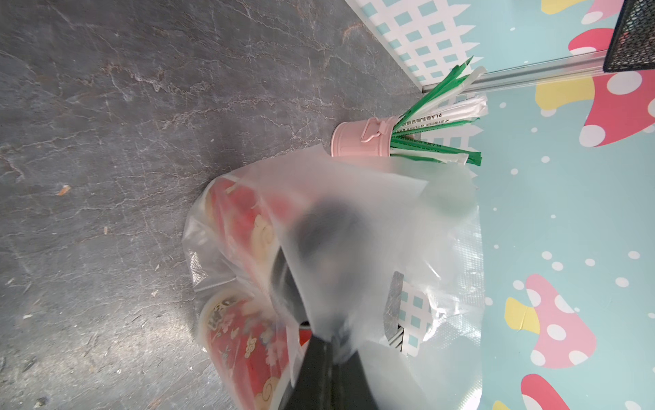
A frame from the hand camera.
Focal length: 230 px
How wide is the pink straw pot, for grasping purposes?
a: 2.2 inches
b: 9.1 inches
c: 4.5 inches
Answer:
a
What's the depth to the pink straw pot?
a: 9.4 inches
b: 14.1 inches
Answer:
b
